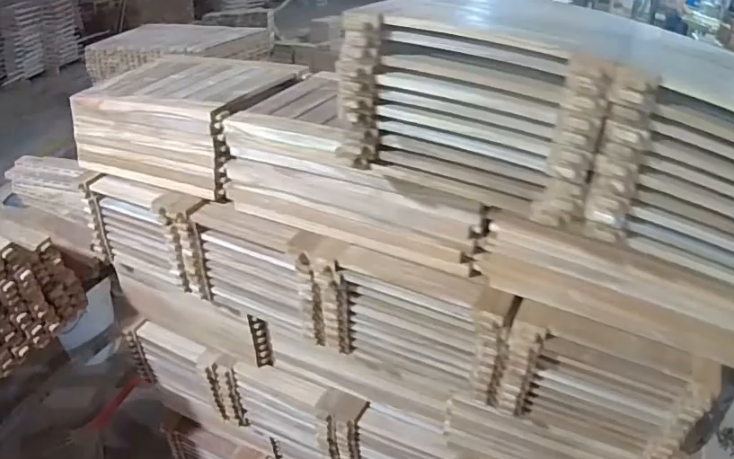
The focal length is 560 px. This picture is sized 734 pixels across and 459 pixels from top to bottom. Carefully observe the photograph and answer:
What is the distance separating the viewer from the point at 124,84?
106.6 cm

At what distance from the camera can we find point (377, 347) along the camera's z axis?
0.931 m

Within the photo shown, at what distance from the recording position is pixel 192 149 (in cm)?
93.7

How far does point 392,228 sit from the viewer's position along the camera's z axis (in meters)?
0.814

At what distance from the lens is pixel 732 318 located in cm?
60.4

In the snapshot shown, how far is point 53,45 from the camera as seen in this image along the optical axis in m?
6.936

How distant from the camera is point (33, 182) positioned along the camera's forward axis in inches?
55.34

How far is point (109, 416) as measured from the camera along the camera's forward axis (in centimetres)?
186.4

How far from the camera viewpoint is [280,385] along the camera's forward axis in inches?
44.98

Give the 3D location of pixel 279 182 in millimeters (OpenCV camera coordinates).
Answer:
(-139, -75, 875)
